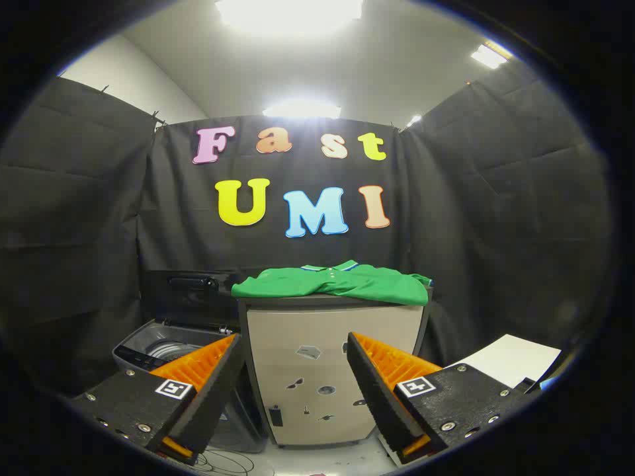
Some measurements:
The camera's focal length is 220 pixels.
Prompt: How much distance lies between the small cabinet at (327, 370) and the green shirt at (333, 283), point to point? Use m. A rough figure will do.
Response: Straight line: 0.23 m.

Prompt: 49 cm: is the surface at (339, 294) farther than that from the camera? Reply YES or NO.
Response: NO

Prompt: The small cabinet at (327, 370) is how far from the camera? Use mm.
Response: Somewhere near 389 mm.

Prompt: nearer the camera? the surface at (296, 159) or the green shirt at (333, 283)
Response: That would be the green shirt at (333, 283).

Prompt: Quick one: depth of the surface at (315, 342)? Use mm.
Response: The surface at (315, 342) sits about 382 mm away.

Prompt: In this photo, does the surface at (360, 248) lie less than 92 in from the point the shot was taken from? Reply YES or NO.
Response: YES

